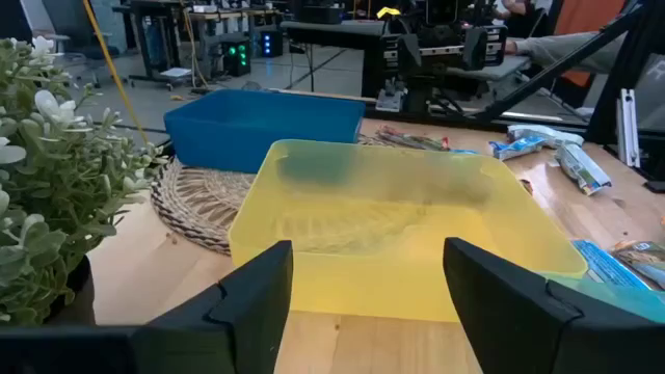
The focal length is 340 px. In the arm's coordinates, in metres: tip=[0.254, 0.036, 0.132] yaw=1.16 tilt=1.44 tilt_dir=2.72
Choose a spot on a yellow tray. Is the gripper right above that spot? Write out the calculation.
Yellow tray: at (368, 204)
Going straight down, the gripper lands: below the image
Offset right in the image ≈ 0.039 m
Offset up in the image ≈ 0.268 m
Image right, in the arm's axes = (cos(yaw), sin(yaw)) = (cos(1.16), sin(1.16)) = (0.399, 0.917)
Image up, in the arm's axes = (-sin(yaw), cos(yaw)) = (-0.917, 0.399)
Move = offset right * image right + offset up * image up = 0.039 * (0.399, 0.917) + 0.268 * (-0.917, 0.399) = (-0.230, 0.143) m
Goal = tip + move = (0.254, 0.036) + (-0.230, 0.143) = (0.024, 0.179) m
Length of the move = sqrt((-0.230)^2 + 0.143^2) = 0.271 m
Lined up (within 0.02 m)? 0.271 >= 0.02, so no
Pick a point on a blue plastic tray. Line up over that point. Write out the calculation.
Blue plastic tray: at (224, 129)
Going straight down, the gripper lands: below the image
Offset right in the image ≈ -0.145 m
Offset up in the image ≈ 0.325 m
Image right, in the arm's axes = (cos(yaw), sin(yaw)) = (cos(1.16), sin(1.16)) = (0.399, 0.917)
Image up, in the arm's axes = (-sin(yaw), cos(yaw)) = (-0.917, 0.399)
Move = offset right * image right + offset up * image up = -0.145 * (0.399, 0.917) + 0.325 * (-0.917, 0.399) = (-0.356, -0.003) m
Goal = tip + move = (0.254, 0.036) + (-0.356, -0.003) = (-0.102, 0.033) m
Length of the move = sqrt((-0.356)^2 + (-0.003)^2) = 0.356 m
Lined up already (within 0.02 m)? 0.356 >= 0.02, so no
